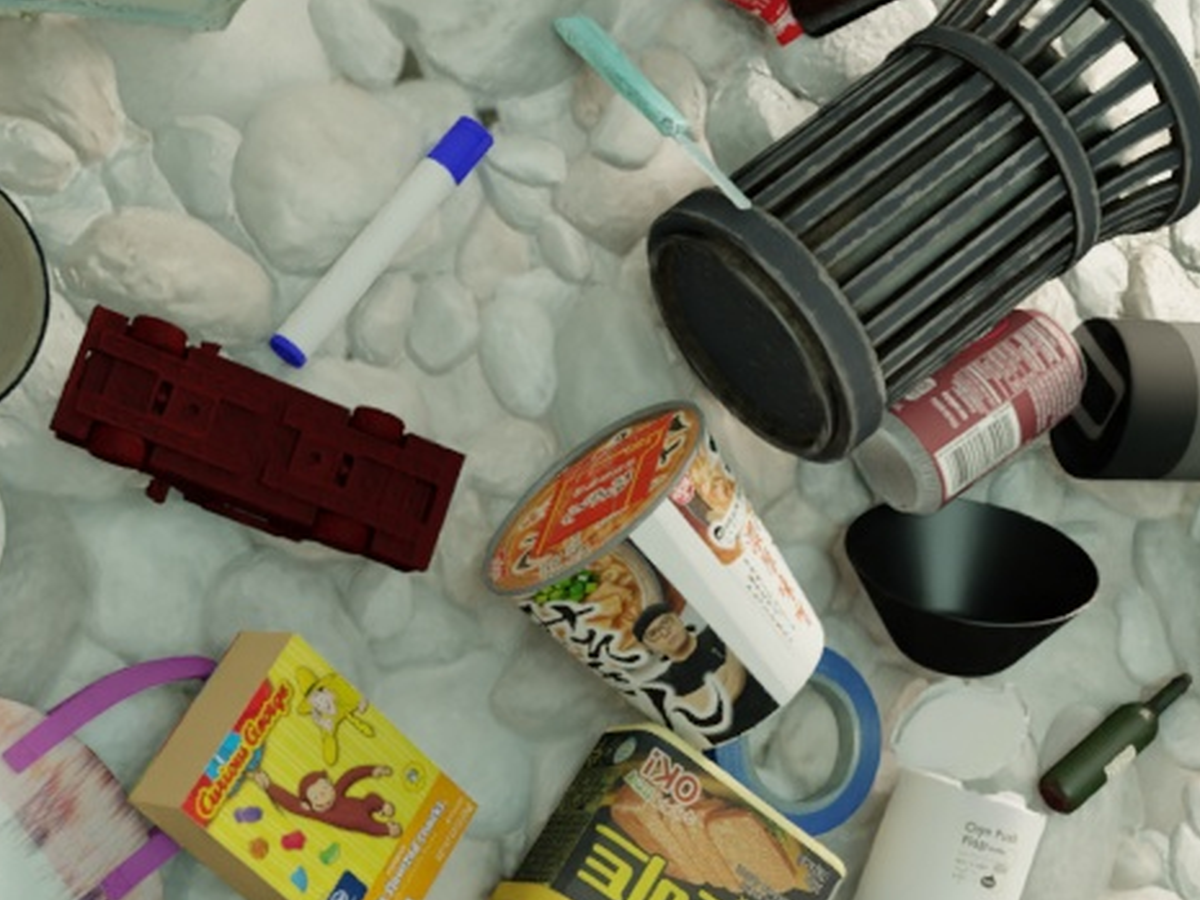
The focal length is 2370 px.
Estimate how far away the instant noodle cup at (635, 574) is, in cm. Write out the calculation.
Opposite edges: (573, 453), (755, 727)
Physical span ~ 14.9 cm
Span in pixels = sqrt((755 - 573)**2 + (727 - 453)**2) = 329 px
Distance = focal length * physical span / span in pixels = 2370 * 14.9 / 329 = 107.3 cm
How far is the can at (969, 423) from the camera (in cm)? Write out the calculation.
Opposite edges: (871, 492), (1073, 335)
Physical span ~ 12.6 cm
Span in pixels = sqrt((1073 - 871)**2 + (492 - 335)**2) = 256 px
Distance = focal length * physical span / span in pixels = 2370 * 12.6 / 256 = 116.6 cm
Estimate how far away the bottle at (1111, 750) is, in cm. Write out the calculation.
Opposite edges: (1044, 806), (1188, 675)
Physical span ~ 10.0 cm
Span in pixels = sqrt((1188 - 1044)**2 + (806 - 675)**2) = 195 px
Distance = focal length * physical span / span in pixels = 2370 * 10.0 / 195 = 121.5 cm
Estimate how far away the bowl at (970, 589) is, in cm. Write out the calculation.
Opposite edges: (851, 569), (1099, 571)
Physical span ~ 12.0 cm
Span in pixels = sqrt((1099 - 851)**2 + (571 - 569)**2) = 248 px
Distance = focal length * physical span / span in pixels = 2370 * 12.0 / 248 = 114.7 cm
